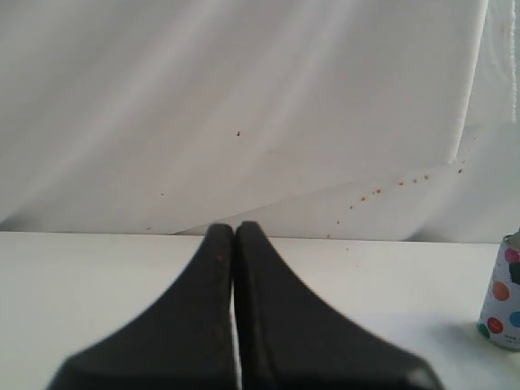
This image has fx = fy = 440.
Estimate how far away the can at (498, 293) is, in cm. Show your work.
Physical size ≈ 12.6 cm
Edges: (498, 249), (498, 346)
Size in pixels = 346 - 249 = 97 px
Distance from the camera = focal length * physical size / size in pixels = 440 * 12.6 / 97 = 57.2 cm
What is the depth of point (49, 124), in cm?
68.4
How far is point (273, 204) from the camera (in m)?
0.788
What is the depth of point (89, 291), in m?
0.604
